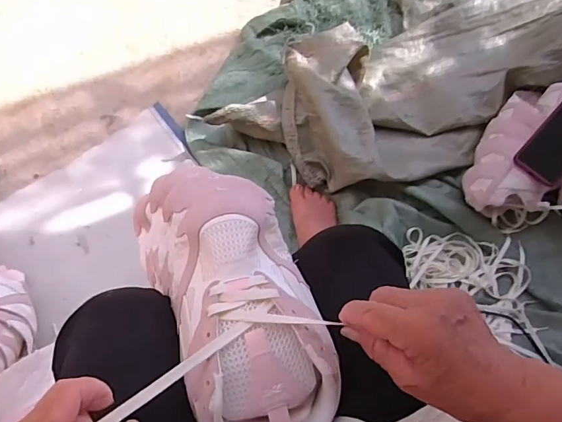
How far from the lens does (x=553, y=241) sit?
83.8 centimetres

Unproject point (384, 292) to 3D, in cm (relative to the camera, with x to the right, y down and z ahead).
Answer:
(7.3, 5.8, 30.1)

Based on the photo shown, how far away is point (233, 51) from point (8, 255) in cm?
61.8

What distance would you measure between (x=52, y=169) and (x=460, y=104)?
83.3 cm

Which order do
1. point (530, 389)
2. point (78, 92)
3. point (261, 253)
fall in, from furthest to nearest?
point (78, 92) > point (261, 253) > point (530, 389)

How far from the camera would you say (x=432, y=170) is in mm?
827

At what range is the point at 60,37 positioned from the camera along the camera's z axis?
0.990 m

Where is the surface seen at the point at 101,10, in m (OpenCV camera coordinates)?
(-0.427, -0.475, 1.024)

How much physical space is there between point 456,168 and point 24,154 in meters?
0.868

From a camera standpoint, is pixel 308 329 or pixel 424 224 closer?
pixel 308 329

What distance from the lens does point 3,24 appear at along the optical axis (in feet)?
3.272

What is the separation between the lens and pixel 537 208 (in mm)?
797

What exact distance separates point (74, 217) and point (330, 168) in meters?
0.504

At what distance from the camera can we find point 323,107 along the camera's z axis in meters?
0.767

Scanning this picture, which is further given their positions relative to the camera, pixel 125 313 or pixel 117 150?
pixel 117 150

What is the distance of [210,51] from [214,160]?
0.942 ft

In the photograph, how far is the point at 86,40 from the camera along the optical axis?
3.253 ft

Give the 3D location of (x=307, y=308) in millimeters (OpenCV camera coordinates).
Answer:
(21, 79, 344)

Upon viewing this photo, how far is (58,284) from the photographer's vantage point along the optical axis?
30.92 inches

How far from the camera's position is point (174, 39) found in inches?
39.14

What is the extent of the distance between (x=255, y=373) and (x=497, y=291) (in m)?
0.655

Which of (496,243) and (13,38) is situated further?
(13,38)

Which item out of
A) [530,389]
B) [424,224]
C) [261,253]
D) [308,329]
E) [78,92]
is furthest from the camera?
[78,92]
